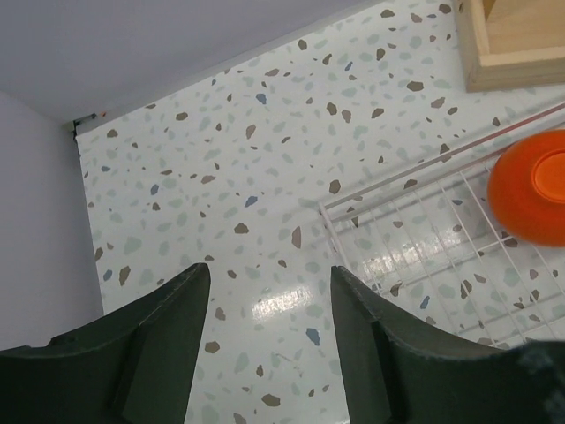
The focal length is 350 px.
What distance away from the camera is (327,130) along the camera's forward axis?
18.10 inches

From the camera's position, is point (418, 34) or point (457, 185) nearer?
point (457, 185)

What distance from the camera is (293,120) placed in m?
0.473

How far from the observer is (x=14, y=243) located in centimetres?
40.0

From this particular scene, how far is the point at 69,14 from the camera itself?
16.13 inches

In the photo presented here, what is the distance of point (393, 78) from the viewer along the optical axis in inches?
18.18

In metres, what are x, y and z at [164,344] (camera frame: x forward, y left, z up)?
(0.094, 0.034, -0.036)

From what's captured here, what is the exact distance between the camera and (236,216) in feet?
1.480

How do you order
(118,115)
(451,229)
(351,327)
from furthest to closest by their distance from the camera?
1. (118,115)
2. (451,229)
3. (351,327)

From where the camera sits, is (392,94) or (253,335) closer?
(253,335)

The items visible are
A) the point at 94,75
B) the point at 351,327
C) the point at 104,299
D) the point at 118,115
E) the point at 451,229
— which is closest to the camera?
the point at 351,327

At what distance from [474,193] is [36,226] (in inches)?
21.50

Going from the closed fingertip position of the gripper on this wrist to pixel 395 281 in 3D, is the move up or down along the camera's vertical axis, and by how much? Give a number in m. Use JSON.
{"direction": "down", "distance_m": 0.052}

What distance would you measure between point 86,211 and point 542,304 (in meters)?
0.591

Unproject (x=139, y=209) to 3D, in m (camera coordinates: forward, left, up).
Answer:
(0.482, 0.208, 0.007)

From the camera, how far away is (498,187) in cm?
32.8

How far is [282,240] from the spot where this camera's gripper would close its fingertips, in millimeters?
282

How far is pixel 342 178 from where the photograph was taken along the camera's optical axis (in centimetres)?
43.8

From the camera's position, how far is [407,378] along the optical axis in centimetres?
5.9

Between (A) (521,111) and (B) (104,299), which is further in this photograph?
(B) (104,299)

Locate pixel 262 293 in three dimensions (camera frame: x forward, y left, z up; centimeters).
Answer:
(41.8, 3.1, -9.6)

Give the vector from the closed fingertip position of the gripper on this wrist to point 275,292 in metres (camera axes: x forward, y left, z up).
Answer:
(0.267, 0.007, -0.069)

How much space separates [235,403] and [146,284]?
7.29 inches

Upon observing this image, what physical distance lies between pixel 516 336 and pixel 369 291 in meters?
0.339

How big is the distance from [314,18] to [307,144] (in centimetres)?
21.1

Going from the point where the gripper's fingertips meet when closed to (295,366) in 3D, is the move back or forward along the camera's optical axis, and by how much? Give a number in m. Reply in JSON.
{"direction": "forward", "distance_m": 0.240}

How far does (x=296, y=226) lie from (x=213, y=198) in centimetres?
12.1
